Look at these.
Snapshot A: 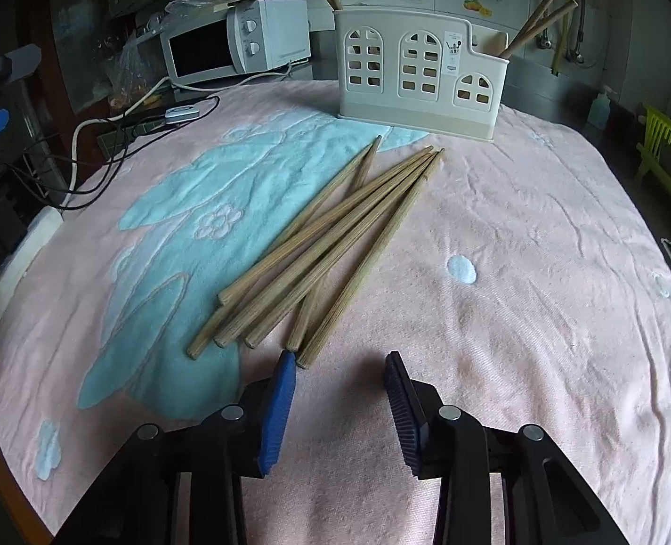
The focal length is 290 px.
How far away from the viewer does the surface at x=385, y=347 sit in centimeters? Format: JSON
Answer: {"value_cm": 13.2}
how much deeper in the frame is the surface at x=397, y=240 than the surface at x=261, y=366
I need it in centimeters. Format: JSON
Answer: {"value_cm": 4.9}
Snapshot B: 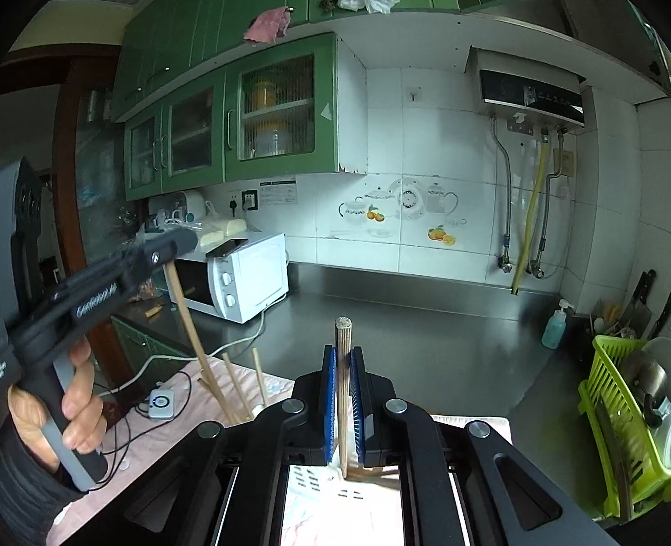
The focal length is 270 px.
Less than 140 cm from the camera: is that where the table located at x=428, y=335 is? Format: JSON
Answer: {"value": true}
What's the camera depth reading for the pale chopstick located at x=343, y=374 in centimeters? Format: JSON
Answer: {"value_cm": 11.8}
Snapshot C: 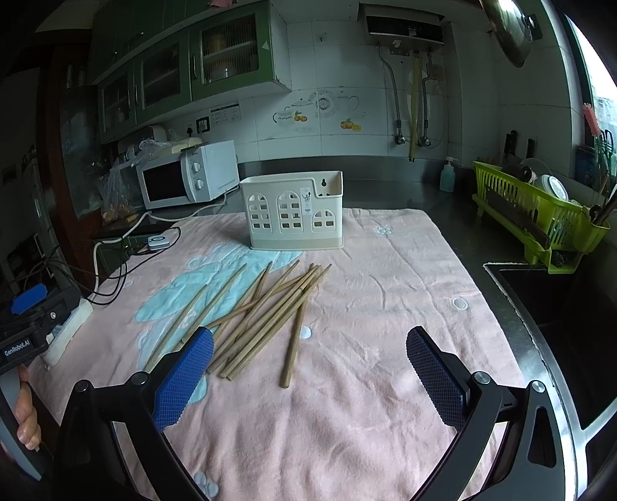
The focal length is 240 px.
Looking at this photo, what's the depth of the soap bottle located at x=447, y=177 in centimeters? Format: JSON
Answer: {"value_cm": 87.9}
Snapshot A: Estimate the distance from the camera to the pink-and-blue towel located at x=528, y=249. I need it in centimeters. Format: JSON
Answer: {"value_cm": 16.8}
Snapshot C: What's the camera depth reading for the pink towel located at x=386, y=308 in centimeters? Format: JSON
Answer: {"value_cm": 31.2}
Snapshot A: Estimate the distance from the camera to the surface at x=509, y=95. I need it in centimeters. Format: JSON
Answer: {"value_cm": 74.5}
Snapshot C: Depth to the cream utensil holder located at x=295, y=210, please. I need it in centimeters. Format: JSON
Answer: {"value_cm": 43.6}
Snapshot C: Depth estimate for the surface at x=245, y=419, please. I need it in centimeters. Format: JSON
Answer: {"value_cm": 19.1}
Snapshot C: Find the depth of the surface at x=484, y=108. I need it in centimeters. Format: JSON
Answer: {"value_cm": 68.2}
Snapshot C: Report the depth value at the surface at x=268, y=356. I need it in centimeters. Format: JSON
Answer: {"value_cm": 26.1}
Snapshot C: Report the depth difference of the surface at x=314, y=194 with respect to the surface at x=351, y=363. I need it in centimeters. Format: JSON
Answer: {"value_cm": 17.3}
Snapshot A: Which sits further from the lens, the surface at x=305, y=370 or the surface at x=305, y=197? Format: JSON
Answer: {"value": "surface at x=305, y=197"}
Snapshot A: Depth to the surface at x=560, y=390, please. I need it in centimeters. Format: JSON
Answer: {"value_cm": 10.5}
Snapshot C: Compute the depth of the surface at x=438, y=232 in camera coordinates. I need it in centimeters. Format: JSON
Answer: {"value_cm": 51.0}
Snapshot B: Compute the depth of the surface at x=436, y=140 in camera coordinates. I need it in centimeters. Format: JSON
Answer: {"value_cm": 79.7}
